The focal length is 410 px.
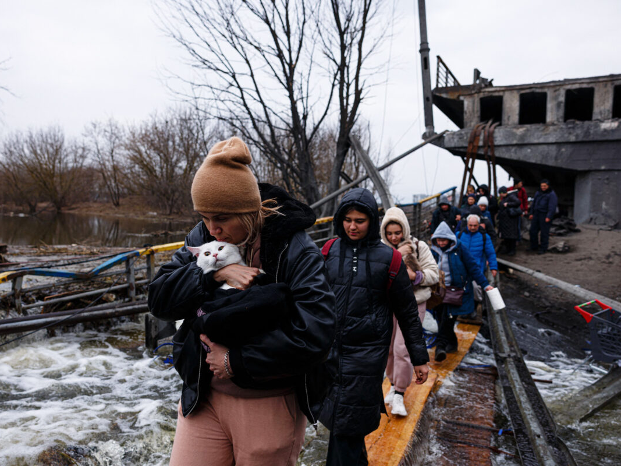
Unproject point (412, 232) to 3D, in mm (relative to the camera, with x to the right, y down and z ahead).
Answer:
(3175, -28, 12779)

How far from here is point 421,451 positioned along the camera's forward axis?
3241 millimetres

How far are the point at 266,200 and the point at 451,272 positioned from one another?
3923 millimetres

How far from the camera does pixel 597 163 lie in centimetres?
1441

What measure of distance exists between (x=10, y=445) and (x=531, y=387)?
467cm

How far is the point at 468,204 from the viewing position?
10.5 metres

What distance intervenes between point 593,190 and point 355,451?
15.7 meters

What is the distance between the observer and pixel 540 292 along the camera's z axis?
9.76 m

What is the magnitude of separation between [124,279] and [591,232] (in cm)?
1393

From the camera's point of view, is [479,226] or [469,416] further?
[479,226]

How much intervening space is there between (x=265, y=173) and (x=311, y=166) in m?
12.8

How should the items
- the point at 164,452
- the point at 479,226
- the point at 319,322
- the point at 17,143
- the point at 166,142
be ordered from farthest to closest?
the point at 17,143 > the point at 166,142 > the point at 479,226 > the point at 164,452 > the point at 319,322

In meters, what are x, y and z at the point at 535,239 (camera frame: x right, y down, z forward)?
(6.61, 0.18, 12.18)

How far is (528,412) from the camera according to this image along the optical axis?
11.7 feet

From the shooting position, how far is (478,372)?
483cm

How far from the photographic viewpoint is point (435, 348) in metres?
5.30

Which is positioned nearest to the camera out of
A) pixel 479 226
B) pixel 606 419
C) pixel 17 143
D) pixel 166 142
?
pixel 606 419

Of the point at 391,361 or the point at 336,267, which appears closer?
the point at 336,267

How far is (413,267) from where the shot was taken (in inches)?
152

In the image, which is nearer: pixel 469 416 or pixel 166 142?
pixel 469 416

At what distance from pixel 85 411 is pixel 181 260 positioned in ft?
11.1

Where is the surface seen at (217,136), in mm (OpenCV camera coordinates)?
(-5329, -5576, 23538)

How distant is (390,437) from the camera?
315cm
